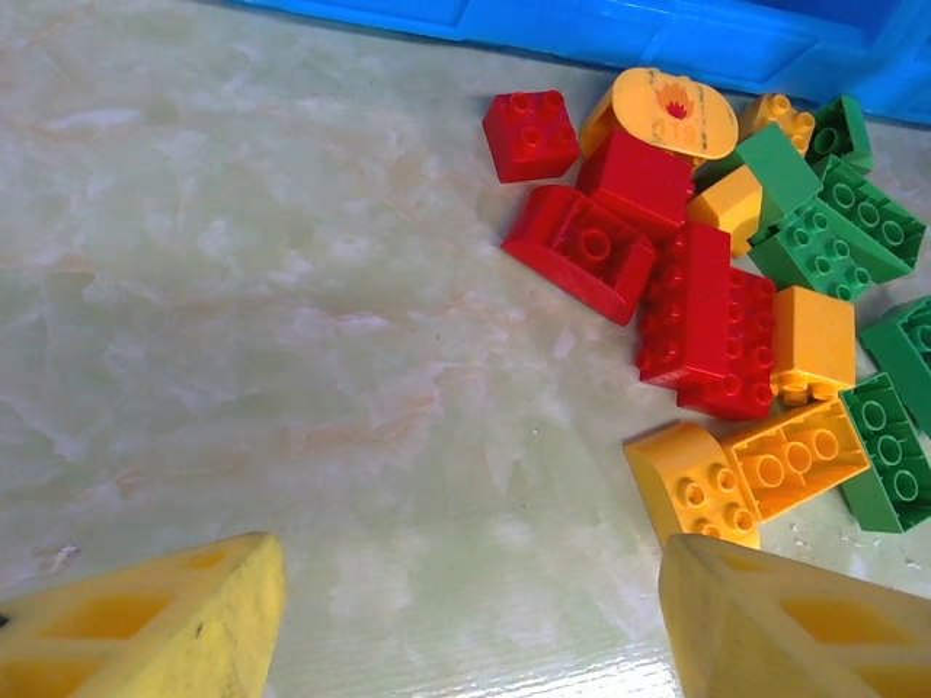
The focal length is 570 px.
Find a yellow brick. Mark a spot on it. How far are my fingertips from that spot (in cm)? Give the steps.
Where the fingertips would meet: pixel (472, 527), depth: about 9.5 cm
Yellow brick: pixel (816, 327), depth: about 24.0 cm
Ahead = object depth - fingertip depth = 24.0 - 9.5 = 14.5 cm
Right of the fingertips: about 14.7 cm
Down from the fingertips: about -3.9 cm
Total distance = sqrt(ahead^2 + right^2 + down^2) = sqrt(14.5^2 + 14.7^2 + (-3.9)^2) = 21.0 cm
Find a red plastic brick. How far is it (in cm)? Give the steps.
Pixel: (563, 236)
Edge pixels: (523, 209), (645, 288)
Apparent size = sqrt((645 - 523)^2 + (288 - 209)^2) = 145 px
Actual size: about 6.0 cm
Depth = focal length * actual size / apparent size = 570 * 6.0 / 145 = 23.6 cm
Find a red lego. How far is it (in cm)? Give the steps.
Pixel: (637, 181)
Edge pixels: (597, 151), (684, 210)
Apparent size = sqrt((684 - 597)^2 + (210 - 151)^2) = 105 px
Actual size: about 4.3 cm
Depth = focal length * actual size / apparent size = 570 * 4.3 / 105 = 23.3 cm
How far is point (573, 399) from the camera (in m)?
0.24
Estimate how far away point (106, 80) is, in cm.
21.5
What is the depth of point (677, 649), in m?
0.09
